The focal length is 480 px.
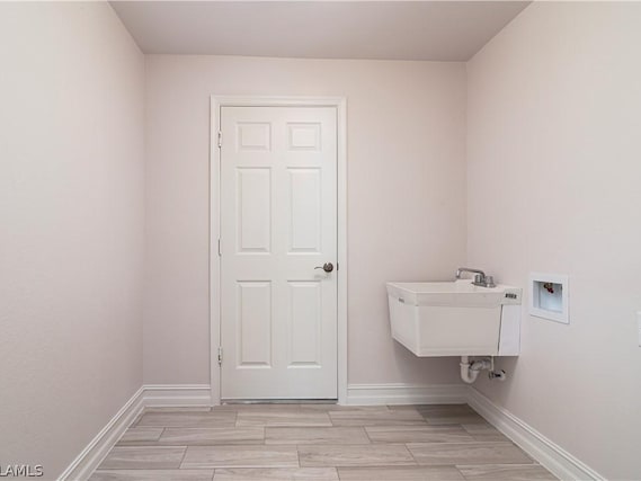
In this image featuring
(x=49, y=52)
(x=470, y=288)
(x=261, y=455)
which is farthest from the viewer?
(x=470, y=288)

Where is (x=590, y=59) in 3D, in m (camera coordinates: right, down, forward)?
(1.18, -0.79, 2.11)

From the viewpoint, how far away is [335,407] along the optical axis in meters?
3.27

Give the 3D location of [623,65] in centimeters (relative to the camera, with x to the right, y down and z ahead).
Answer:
(120, -69, 192)

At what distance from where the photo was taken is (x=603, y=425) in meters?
2.03

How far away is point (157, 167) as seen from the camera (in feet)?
10.8

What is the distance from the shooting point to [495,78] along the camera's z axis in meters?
3.03

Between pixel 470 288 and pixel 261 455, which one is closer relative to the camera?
pixel 261 455

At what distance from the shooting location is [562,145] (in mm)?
2304

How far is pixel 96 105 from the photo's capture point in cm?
242

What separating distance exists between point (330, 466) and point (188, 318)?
1446 mm

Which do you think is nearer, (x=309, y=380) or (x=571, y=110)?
(x=571, y=110)

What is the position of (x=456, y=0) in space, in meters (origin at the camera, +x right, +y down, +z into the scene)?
(0.72, -1.26, 2.55)

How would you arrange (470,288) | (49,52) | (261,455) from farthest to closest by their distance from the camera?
(470,288)
(261,455)
(49,52)

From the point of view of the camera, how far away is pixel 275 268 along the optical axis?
335 cm

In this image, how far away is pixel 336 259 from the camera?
3.37 m

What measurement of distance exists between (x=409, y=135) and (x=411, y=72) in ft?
1.47

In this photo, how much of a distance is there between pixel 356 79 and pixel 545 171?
4.98 ft

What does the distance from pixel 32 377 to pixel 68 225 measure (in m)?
0.64

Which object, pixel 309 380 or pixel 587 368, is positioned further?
pixel 309 380

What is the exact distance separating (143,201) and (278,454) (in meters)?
1.83

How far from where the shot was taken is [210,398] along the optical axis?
3.29 metres

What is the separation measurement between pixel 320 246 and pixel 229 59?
1.43m
